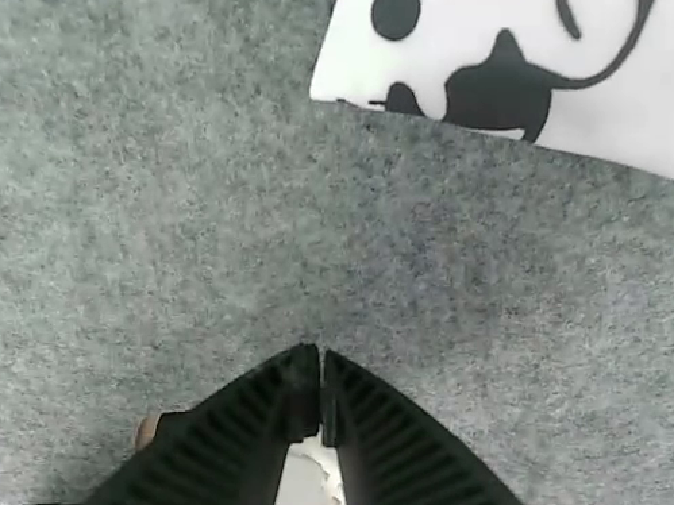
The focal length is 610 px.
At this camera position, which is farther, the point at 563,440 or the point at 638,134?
the point at 563,440

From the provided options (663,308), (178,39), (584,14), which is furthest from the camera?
(663,308)

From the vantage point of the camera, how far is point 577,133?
129 millimetres

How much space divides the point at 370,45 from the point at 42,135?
0.116 m

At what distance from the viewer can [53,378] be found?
0.810 ft

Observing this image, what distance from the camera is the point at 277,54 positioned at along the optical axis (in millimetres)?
171

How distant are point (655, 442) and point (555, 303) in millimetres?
81

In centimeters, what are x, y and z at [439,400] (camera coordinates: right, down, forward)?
(4.0, 5.7, 23.3)

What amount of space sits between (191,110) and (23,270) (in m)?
0.091

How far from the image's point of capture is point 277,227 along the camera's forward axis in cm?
20.0

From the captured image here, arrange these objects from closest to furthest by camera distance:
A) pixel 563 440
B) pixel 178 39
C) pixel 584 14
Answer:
1. pixel 584 14
2. pixel 178 39
3. pixel 563 440

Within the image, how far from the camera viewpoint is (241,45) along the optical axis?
0.171m

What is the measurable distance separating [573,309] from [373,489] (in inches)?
5.36

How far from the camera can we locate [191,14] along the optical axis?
16.8 centimetres

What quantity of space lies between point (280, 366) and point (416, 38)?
73 mm

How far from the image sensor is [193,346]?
9.05 inches

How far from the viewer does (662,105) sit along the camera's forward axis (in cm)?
12.2

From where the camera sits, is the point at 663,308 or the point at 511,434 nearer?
the point at 663,308

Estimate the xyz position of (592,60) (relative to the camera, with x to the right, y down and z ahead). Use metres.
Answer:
(0.050, -0.038, 0.120)

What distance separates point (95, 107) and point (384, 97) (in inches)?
3.82

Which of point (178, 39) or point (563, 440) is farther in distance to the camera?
point (563, 440)

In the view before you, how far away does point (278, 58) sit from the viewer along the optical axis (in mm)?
172

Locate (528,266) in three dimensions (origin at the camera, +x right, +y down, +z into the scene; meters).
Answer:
(0.063, 0.005, 0.198)
